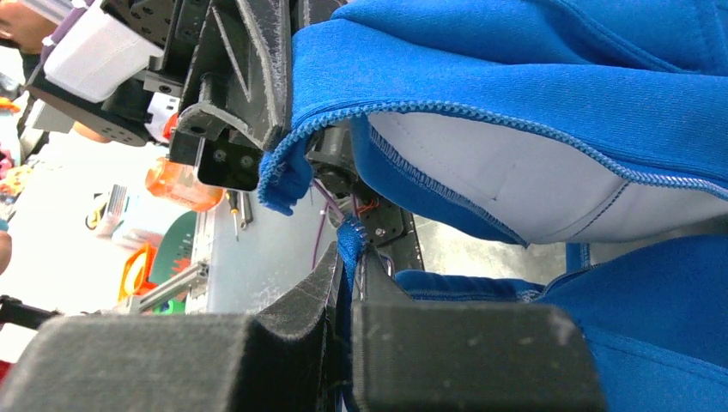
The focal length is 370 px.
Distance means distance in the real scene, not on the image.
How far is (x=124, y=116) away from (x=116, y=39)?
0.148 m

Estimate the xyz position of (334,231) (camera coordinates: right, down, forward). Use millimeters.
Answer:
(-58, 43, 601)

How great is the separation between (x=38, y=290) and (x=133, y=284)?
1.586ft

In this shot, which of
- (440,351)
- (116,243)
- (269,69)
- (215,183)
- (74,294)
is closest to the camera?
(440,351)

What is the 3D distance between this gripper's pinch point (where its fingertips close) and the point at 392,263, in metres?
0.366

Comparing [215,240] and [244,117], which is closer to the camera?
[244,117]

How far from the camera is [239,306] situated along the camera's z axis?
2.258ft

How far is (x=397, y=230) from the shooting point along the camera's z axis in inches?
20.29

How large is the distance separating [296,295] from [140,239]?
2.678 meters

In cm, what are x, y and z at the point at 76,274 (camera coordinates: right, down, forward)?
(-179.0, 42.6, 224.3)

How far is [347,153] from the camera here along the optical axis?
461 mm

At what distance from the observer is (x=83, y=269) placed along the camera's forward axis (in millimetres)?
2274

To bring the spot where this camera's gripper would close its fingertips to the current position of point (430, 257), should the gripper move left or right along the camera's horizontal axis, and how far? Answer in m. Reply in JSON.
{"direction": "right", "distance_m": 0.083}

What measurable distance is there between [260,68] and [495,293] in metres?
0.226

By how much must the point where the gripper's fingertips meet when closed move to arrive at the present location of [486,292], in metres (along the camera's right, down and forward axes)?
(0.090, 0.046, 0.123)

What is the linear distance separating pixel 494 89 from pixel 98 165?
298.6 centimetres

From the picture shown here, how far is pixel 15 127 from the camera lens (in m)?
2.309

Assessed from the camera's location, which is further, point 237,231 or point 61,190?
point 61,190

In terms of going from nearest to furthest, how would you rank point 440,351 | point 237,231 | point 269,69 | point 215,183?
1. point 440,351
2. point 269,69
3. point 215,183
4. point 237,231

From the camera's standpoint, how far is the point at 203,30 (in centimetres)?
16.2

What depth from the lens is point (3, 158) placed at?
2.245 meters

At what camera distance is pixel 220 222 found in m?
0.844

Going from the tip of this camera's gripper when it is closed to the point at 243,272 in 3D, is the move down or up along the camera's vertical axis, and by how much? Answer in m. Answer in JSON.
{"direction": "down", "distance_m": 0.113}

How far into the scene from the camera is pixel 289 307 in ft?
0.265

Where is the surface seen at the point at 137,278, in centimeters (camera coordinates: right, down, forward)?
(-137.1, 43.7, 217.5)

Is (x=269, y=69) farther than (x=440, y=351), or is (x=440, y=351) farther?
(x=269, y=69)

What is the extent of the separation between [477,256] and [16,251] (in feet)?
8.910
